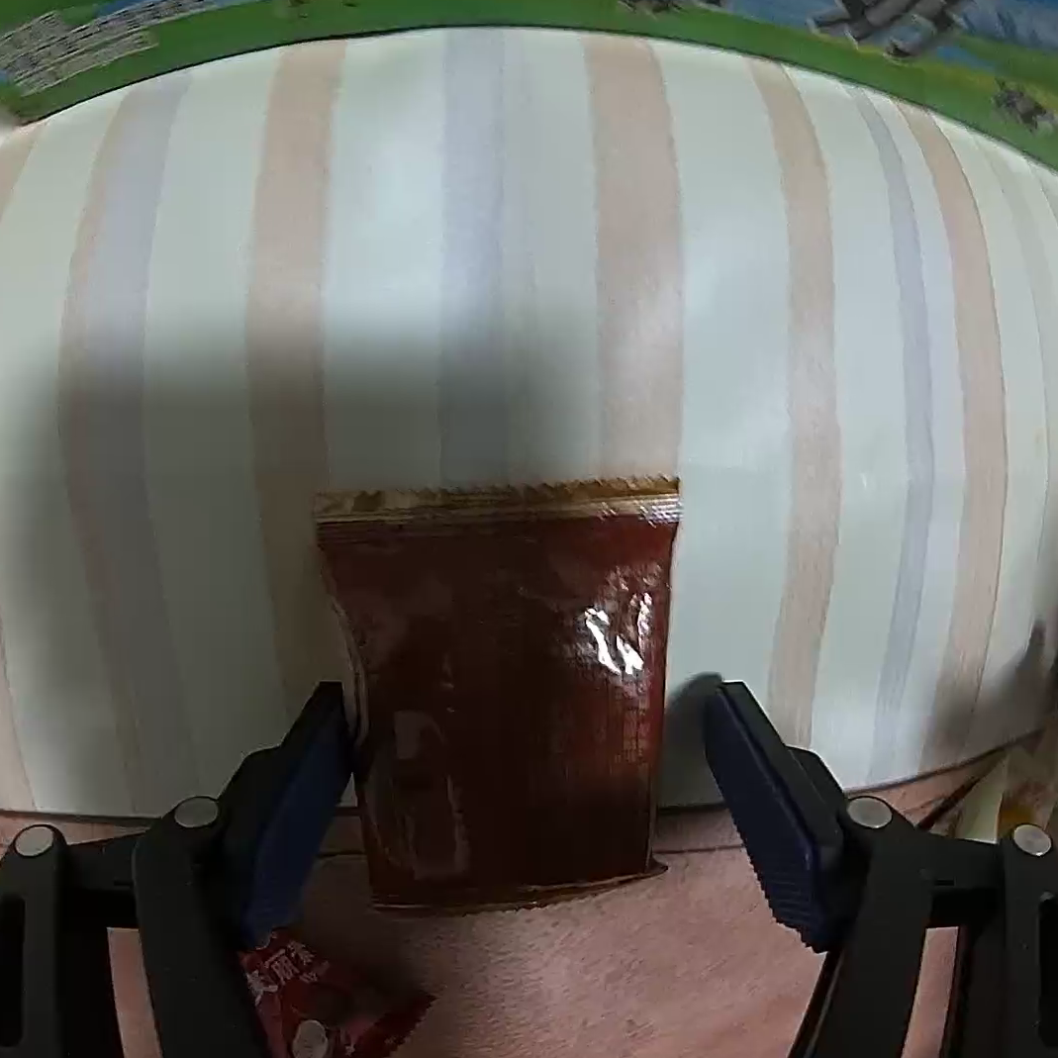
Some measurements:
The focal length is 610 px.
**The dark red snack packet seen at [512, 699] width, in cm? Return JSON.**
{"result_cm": 5.2}

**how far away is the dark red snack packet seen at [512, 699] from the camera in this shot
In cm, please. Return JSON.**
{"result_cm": 9.6}

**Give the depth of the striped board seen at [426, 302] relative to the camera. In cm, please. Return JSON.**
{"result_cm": 9.6}

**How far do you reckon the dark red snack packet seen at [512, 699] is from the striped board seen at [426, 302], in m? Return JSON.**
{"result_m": 0.067}

